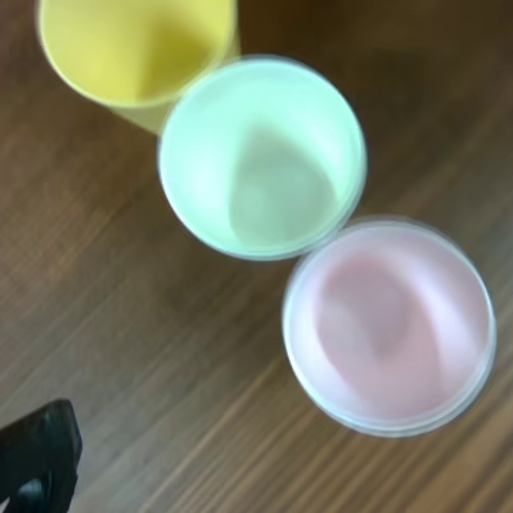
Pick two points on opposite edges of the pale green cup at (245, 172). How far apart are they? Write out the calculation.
Physical size: about 7.7 cm
Edges: (181, 223), (343, 97)
Size in the image = sqrt((343 - 181)^2 + (223 - 97)^2) = 205 px
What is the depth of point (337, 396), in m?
0.18
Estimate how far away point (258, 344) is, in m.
0.25
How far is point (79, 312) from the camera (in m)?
0.26
